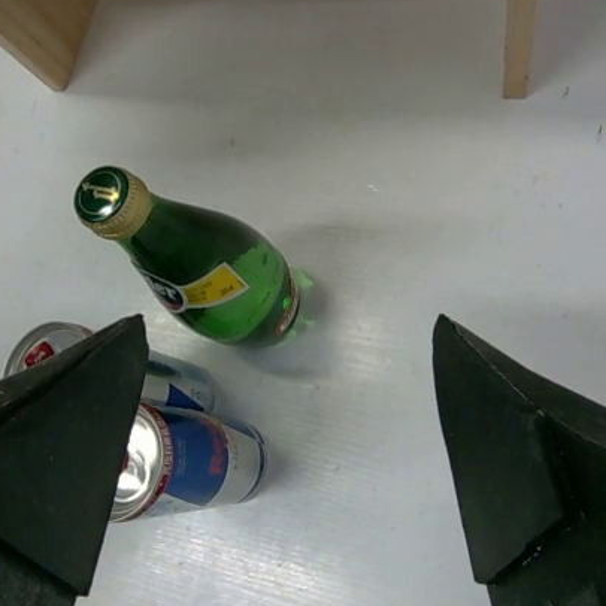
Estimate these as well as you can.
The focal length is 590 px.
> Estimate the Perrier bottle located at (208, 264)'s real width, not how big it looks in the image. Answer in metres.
It measures about 0.050 metres.
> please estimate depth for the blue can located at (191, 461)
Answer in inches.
Roughly 10.7 inches.
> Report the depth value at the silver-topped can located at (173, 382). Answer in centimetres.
Its depth is about 33.4 centimetres.
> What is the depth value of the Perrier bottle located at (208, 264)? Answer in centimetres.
The Perrier bottle located at (208, 264) sits about 27.9 centimetres away.
